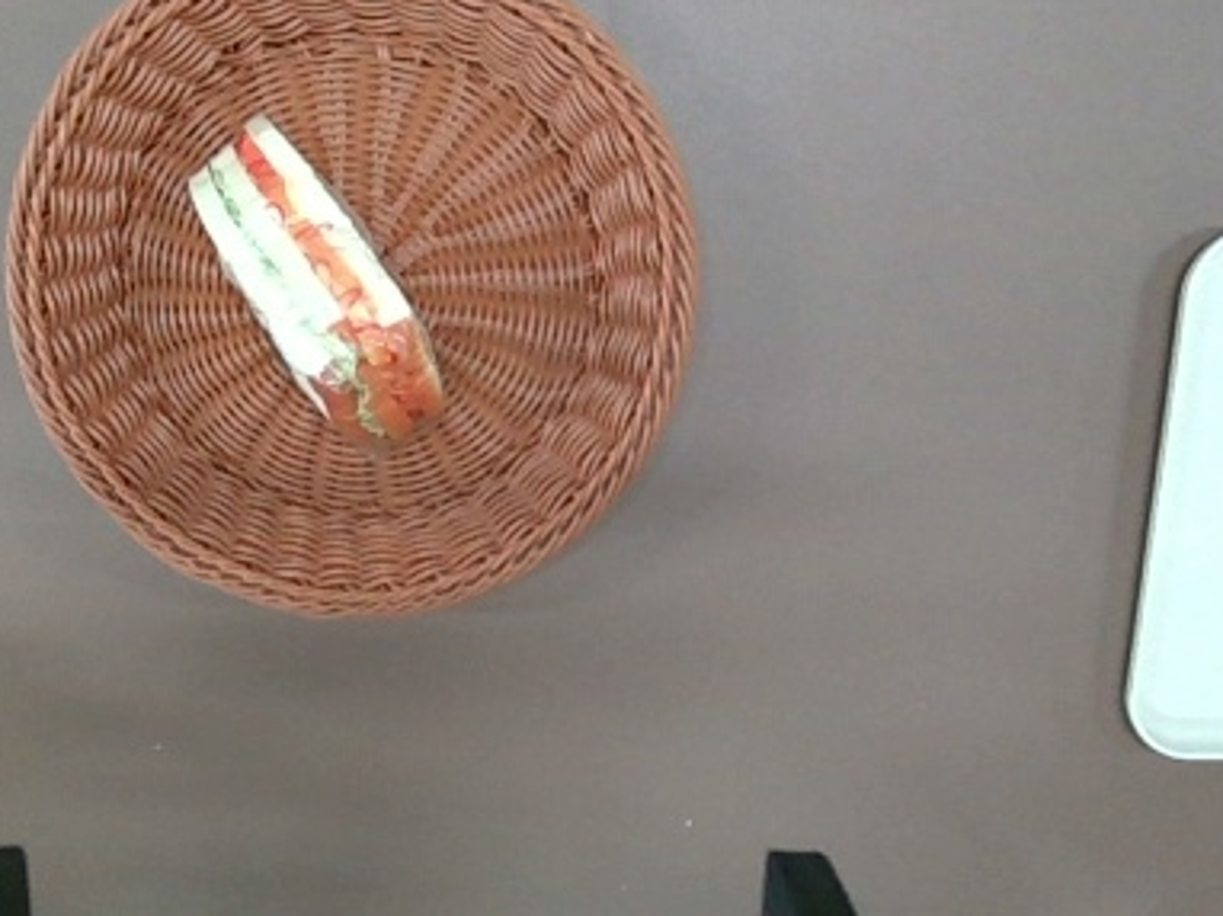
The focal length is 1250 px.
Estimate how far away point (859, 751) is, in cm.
63.2
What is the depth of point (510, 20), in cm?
51.5
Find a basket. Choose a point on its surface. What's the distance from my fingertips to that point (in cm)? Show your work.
Where the fingertips would meet: at (406, 869), depth ≈ 16.3 cm
Basket: at (465, 110), depth ≈ 55.3 cm
Forward = object depth - fingertip depth = 55.3 - 16.3 = 39.0 cm
Right of the fingertips ≈ -0.3 cm
Down from the fingertips ≈ -21.3 cm
Straight-line distance = √(forward² + right² + down²) = √(39.0² + (-0.3)² + (-21.3)²) = 44.4 cm
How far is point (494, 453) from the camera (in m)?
0.58
